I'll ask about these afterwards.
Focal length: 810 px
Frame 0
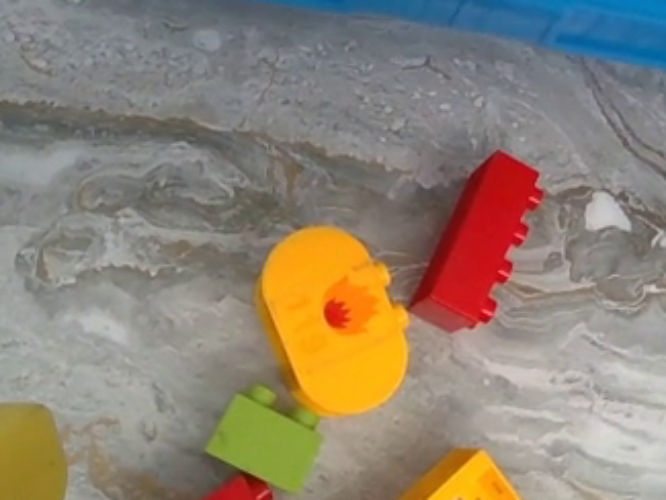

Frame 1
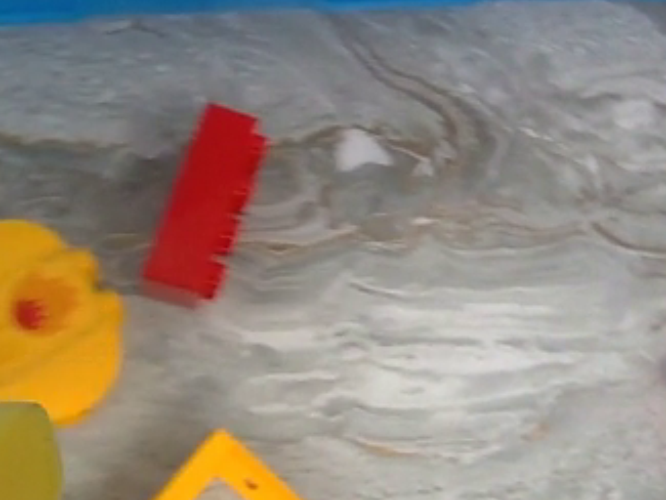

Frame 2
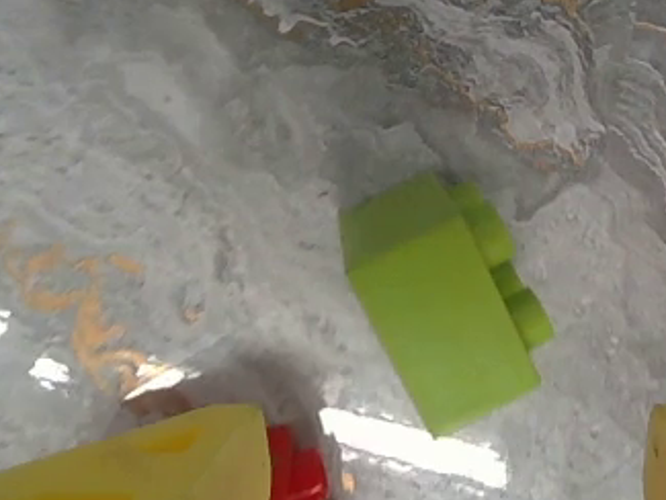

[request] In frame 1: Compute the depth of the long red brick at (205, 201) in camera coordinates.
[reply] 10.3 inches.
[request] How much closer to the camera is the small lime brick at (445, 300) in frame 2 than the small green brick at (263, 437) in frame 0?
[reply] 5.0 inches.
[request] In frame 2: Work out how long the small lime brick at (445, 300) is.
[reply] 1.6 inches.
